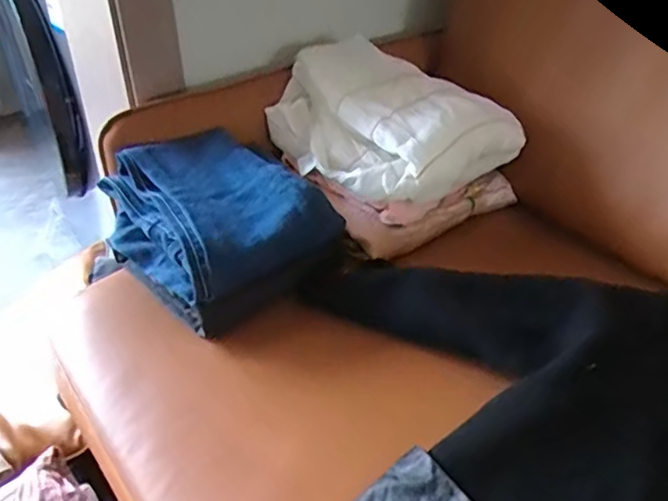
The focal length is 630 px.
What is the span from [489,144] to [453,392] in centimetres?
29.1

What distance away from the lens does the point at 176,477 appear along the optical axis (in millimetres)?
521

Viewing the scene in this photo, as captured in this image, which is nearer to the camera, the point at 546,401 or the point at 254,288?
the point at 546,401

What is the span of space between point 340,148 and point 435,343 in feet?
0.906

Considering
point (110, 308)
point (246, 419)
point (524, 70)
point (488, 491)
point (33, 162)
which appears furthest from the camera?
point (33, 162)

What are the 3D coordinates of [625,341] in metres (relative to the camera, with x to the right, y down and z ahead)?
(0.237, 0.074, 0.508)

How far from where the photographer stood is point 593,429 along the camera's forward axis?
461 millimetres

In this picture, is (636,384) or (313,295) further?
(313,295)

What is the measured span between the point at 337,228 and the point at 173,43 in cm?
36.3

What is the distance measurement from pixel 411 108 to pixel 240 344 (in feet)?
1.095

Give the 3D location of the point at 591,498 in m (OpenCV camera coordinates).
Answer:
(0.176, 0.170, 0.428)

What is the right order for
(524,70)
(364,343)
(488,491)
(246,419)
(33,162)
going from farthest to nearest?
(33,162), (524,70), (364,343), (246,419), (488,491)

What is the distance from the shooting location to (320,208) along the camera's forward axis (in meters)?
0.655

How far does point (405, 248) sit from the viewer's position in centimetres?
74.2

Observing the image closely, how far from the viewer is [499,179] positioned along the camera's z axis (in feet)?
2.724

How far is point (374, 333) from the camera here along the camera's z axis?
636 mm

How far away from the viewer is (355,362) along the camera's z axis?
60.3 centimetres

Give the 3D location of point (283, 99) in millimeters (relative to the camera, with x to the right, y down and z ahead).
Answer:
(-66, -199, 826)

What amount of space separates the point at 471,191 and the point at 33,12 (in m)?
0.915

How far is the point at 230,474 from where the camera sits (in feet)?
1.682

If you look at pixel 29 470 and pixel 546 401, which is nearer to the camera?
pixel 546 401

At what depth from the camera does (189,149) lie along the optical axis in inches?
29.20

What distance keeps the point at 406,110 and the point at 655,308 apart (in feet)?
1.120
